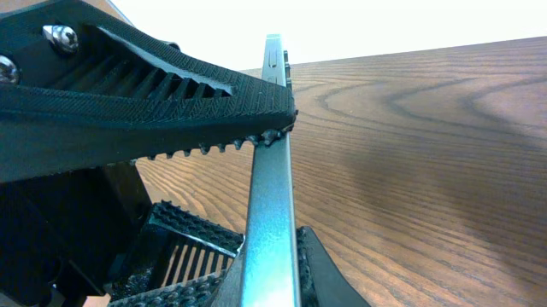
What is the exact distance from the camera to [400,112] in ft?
1.168

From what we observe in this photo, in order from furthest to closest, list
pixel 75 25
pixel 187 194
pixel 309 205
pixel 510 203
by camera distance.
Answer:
pixel 187 194
pixel 309 205
pixel 510 203
pixel 75 25

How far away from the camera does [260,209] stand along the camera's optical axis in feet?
0.250

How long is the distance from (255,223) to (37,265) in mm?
71

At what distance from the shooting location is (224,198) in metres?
0.439

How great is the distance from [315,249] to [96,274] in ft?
0.309

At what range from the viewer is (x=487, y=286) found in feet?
0.698

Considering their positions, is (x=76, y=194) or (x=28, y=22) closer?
(x=28, y=22)

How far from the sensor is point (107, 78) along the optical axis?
7.1cm

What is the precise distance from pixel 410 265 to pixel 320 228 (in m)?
0.100

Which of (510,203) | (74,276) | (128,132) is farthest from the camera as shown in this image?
(510,203)

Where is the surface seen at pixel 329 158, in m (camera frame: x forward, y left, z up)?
(0.375, -0.079, -0.008)

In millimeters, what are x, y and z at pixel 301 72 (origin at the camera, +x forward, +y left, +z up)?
(543, -59, 157)

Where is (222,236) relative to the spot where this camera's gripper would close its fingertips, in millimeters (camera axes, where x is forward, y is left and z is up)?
(39, 23, -6)

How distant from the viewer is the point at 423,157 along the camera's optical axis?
0.303 meters

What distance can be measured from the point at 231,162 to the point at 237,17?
0.299 metres

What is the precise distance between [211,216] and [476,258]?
0.332 meters

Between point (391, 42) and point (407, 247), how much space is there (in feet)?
1.016

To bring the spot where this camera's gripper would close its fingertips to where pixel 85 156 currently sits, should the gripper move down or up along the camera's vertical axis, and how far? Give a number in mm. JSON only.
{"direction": "up", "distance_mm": 34}

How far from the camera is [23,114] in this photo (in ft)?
0.147

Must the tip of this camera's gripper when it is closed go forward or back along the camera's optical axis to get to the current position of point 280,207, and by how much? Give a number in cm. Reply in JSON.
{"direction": "back", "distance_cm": 1.8}

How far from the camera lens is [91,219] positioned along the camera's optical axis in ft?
0.361

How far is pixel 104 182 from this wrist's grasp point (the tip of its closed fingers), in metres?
0.073

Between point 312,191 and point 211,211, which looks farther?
point 211,211

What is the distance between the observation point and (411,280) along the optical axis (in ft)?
0.793

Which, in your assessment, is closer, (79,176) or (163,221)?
(79,176)

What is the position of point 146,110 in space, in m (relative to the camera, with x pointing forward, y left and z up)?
(0.054, 0.024, 0.008)
